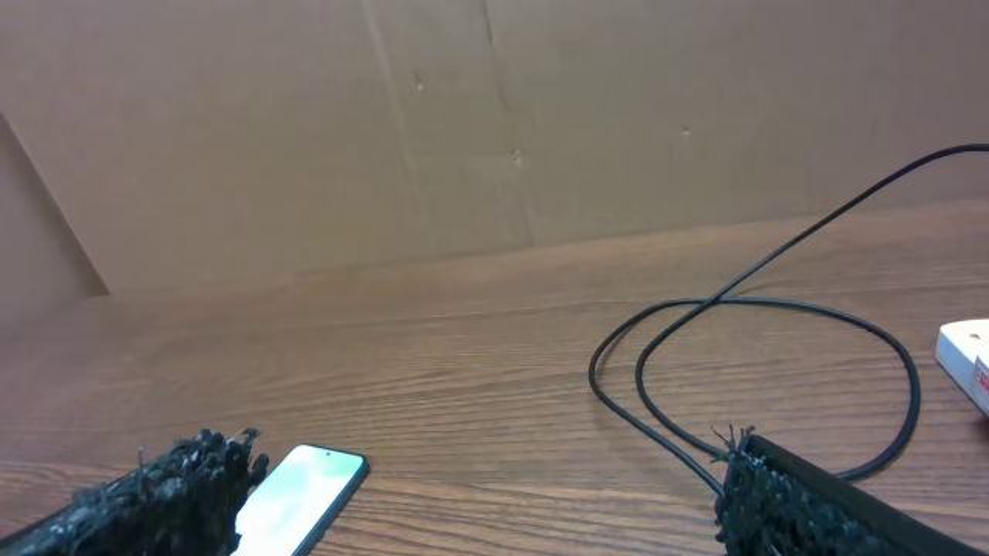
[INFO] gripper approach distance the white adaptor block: 18.8 cm
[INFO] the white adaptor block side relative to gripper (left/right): right
